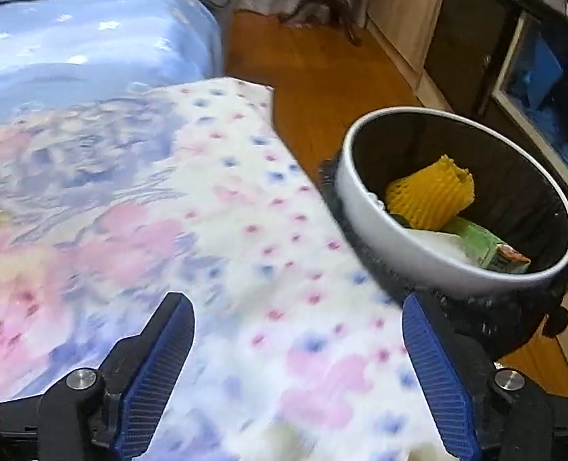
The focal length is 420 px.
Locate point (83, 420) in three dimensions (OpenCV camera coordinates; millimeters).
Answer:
(-37, 36, 65)

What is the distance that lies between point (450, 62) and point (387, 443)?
1.427 m

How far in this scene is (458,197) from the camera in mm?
344

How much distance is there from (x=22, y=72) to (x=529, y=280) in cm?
62.2

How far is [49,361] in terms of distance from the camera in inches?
7.86

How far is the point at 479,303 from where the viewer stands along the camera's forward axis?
9.02 inches

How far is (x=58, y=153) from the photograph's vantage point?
12.30 inches

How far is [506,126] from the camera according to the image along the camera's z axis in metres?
1.066

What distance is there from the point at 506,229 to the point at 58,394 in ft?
1.298

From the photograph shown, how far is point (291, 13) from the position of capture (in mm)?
2037

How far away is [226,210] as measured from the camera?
292 mm

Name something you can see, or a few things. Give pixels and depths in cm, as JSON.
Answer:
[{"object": "quilt", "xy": [46, 234], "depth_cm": 25.7}]

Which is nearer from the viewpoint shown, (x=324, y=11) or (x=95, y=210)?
(x=95, y=210)

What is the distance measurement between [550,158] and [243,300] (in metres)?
0.991

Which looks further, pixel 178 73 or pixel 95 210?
pixel 178 73

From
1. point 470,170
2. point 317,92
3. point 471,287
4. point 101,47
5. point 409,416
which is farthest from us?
point 317,92

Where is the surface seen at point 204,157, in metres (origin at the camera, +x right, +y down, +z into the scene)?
(-0.064, -0.058, 0.326)

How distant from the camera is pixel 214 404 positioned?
0.201m
